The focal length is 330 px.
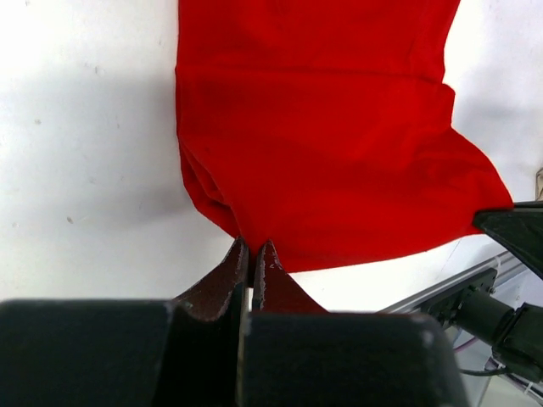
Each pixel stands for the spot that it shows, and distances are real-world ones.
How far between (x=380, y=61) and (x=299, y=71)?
0.074 meters

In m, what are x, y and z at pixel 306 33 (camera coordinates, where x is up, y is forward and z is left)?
(0.101, 0.194, -0.021)

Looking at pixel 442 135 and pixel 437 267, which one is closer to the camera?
pixel 442 135

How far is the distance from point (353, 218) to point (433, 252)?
0.269 meters

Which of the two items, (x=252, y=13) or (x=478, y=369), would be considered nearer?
(x=252, y=13)

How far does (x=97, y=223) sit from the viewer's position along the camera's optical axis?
180 millimetres

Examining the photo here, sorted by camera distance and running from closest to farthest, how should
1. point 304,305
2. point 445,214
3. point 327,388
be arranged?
1. point 327,388
2. point 304,305
3. point 445,214

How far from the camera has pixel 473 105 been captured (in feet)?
1.170

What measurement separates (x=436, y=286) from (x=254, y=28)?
0.419 m

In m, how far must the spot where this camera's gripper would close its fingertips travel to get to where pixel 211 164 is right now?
0.049

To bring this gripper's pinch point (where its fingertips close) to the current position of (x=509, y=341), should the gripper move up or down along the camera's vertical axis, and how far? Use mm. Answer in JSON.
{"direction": "down", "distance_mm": 153}

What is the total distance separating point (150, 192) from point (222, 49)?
8.8 cm

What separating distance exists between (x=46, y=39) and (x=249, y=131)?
0.102m

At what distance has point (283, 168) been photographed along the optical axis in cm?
19.3

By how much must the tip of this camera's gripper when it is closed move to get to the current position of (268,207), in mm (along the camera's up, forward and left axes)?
(17, 24, -5)

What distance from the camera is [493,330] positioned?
438 mm

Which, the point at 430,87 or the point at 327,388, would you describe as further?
the point at 430,87

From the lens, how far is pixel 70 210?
0.560 feet

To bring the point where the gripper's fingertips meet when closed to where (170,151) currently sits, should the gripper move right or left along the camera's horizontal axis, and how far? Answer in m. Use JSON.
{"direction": "left", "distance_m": 0.051}

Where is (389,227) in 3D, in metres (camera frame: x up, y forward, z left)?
(-0.014, 0.213, -0.076)

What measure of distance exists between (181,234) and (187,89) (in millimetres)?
88

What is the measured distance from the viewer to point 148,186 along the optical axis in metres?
0.189

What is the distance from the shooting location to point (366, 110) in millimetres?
233

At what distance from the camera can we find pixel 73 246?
177mm

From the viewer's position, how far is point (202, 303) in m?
0.077

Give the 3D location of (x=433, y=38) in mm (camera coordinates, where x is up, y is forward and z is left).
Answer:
(135, 265, -132)

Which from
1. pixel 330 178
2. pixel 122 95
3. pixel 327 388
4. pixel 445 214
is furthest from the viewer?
pixel 445 214
